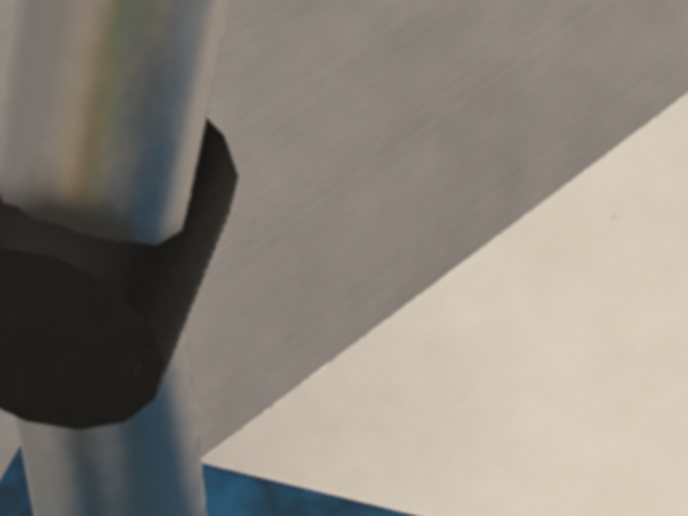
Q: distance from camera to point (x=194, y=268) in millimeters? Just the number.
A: 500
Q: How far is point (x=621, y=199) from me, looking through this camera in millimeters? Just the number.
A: 775
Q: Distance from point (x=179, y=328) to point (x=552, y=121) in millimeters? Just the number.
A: 648
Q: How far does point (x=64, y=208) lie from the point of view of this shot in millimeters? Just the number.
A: 473
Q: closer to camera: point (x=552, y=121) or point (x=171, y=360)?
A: point (x=171, y=360)
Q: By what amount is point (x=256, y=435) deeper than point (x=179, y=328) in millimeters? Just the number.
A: 207
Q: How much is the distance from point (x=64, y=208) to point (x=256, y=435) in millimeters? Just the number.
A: 243
